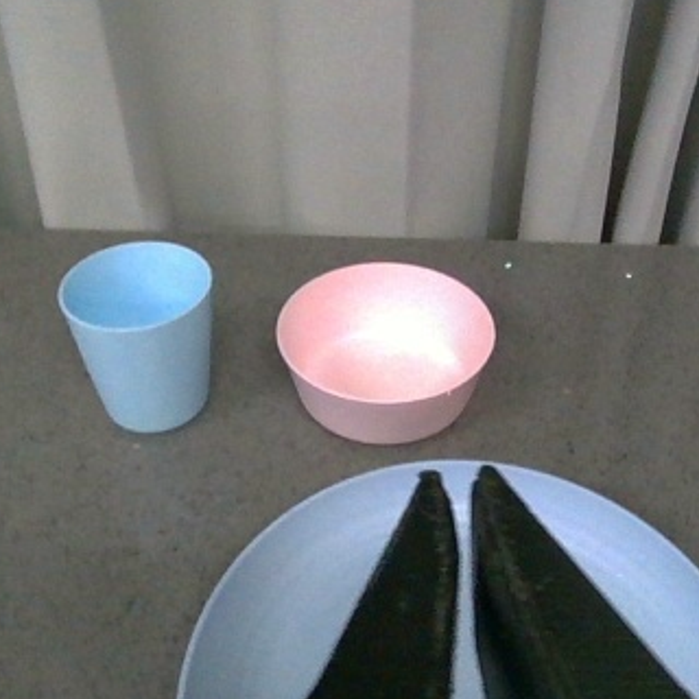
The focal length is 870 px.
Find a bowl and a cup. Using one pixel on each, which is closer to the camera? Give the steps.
Bowl: at (387, 341), depth ~ 52.5 cm
Cup: at (134, 302), depth ~ 47.5 cm
Depths: 47.5 < 52.5
Closer to the camera: cup
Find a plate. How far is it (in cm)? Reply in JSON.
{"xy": [276, 614], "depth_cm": 36.2}
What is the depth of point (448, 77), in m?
0.570
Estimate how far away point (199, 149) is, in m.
0.619
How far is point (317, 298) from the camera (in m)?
0.509
